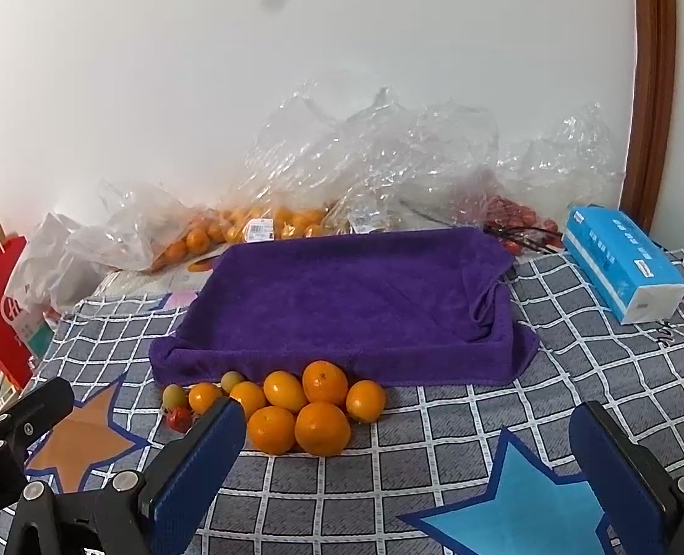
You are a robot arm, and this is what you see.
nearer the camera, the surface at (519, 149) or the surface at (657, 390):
surface at (657, 390)
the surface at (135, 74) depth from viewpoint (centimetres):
52.6
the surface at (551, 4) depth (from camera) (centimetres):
41.3
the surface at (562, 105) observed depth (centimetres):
50.2
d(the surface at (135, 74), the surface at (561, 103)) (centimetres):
72.5
